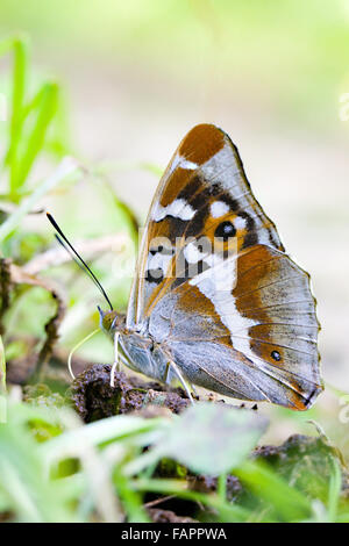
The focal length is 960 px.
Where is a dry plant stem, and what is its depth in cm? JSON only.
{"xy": [52, 321], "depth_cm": 18.6}
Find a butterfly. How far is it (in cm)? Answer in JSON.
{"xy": [219, 287], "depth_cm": 18.7}
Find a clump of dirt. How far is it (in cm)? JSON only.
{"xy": [119, 395], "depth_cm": 15.4}
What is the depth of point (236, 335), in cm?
18.8
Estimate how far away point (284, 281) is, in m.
0.187
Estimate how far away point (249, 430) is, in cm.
12.7
